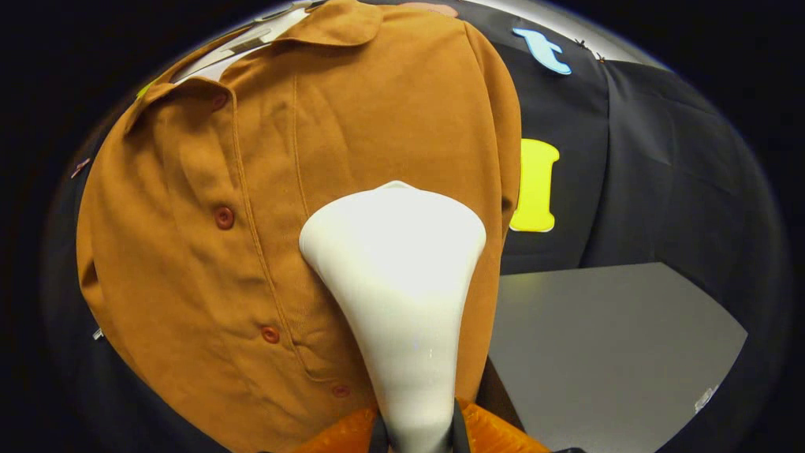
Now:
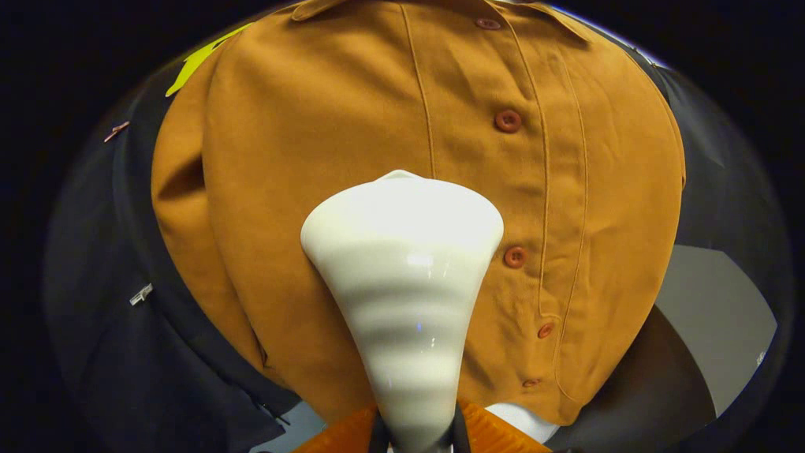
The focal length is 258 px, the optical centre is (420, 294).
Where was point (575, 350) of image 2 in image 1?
hidden
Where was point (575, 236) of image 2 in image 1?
[314, 311]
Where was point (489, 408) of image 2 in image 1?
hidden
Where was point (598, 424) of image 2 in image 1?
out of view
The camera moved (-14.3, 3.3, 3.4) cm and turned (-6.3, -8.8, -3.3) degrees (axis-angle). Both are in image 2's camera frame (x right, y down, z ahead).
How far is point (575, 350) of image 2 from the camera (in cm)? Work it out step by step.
In image 1: hidden, so can't triangulate
Estimated depth ≈ 19.7 cm
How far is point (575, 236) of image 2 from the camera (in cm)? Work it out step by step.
In image 1: (314, 311)
Lens distortion: too large to triangulate
Estimated depth ≈ 13.8 cm
